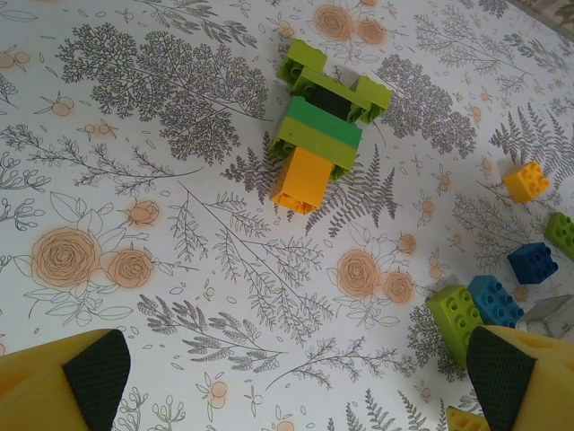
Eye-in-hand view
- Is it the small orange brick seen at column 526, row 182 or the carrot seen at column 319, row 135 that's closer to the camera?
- I'd say the carrot.
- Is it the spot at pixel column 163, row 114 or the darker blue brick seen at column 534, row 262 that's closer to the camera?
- I'd say the spot at pixel column 163, row 114.
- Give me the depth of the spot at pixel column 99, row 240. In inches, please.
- Estimated at 9.3 in.
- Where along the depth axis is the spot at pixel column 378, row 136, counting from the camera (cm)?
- I'd estimate 32.7 cm.
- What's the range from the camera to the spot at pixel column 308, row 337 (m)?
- 0.270 m, roughly.
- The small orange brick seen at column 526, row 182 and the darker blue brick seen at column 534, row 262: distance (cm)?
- Looks like 8.1 cm.
